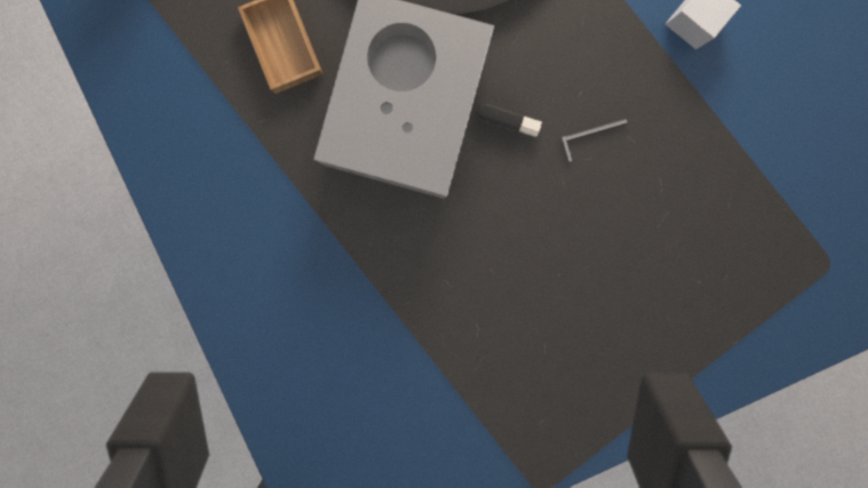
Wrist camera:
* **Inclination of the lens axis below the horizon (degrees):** 87
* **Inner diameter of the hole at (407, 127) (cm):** 0.8
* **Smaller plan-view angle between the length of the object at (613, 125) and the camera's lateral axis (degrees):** 16
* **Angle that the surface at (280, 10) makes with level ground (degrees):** 0
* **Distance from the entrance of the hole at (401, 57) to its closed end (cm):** 3.1
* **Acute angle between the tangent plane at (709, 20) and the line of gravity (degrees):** 90
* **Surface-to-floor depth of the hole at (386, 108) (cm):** 0.6
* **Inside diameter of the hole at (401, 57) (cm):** 5.1
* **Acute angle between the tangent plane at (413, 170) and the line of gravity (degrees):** 90
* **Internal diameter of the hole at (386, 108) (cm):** 0.9
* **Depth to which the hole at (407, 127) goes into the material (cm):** 0.5
